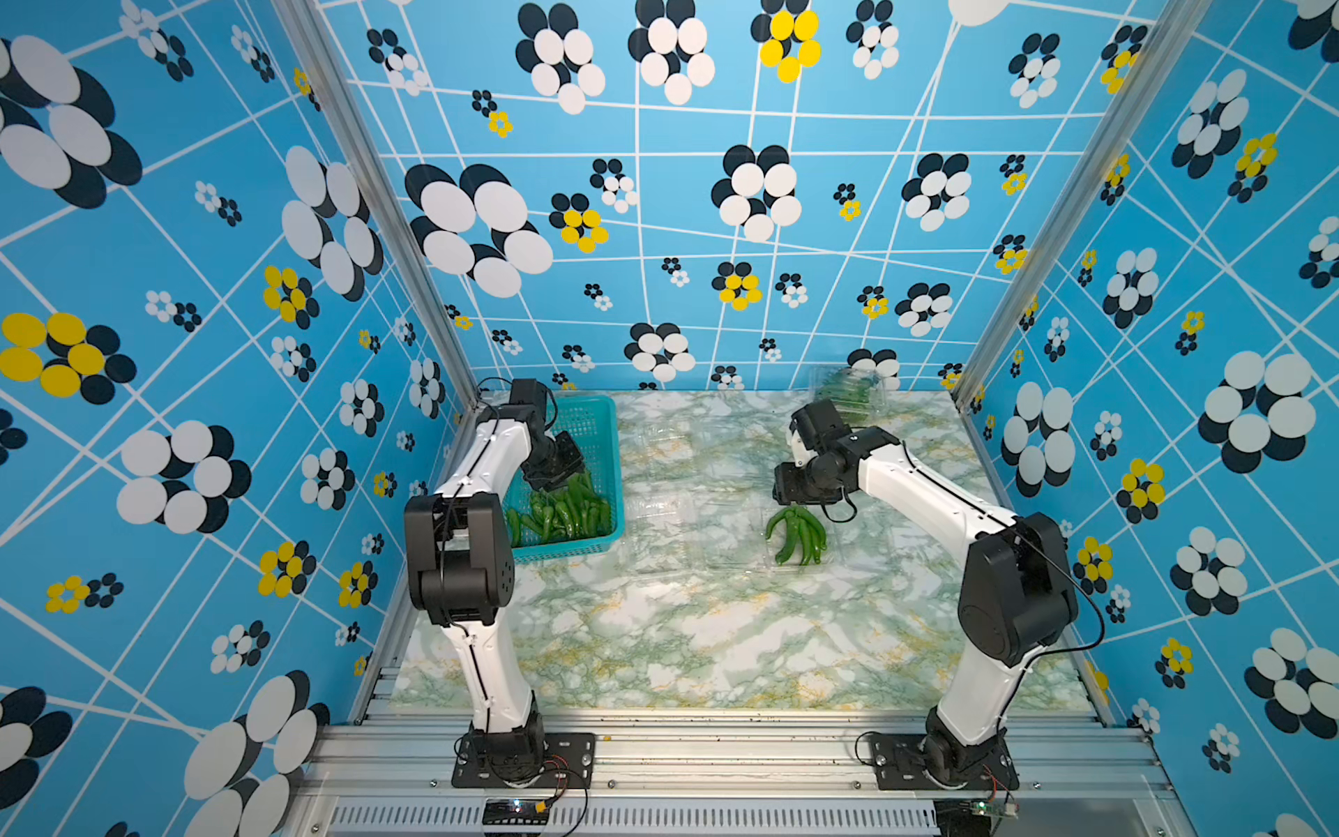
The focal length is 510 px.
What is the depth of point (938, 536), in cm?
55.9
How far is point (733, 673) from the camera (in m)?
0.835
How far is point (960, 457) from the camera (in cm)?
111.2
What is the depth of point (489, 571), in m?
0.527
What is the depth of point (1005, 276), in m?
1.019
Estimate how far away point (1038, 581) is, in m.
0.516
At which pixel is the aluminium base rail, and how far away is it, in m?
(663, 770), 0.745 m
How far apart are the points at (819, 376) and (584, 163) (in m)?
0.663
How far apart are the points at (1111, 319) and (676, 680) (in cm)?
91.8
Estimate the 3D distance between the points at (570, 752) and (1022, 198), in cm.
117.5
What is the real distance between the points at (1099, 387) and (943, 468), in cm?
30.5
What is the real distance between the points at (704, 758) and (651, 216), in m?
0.905
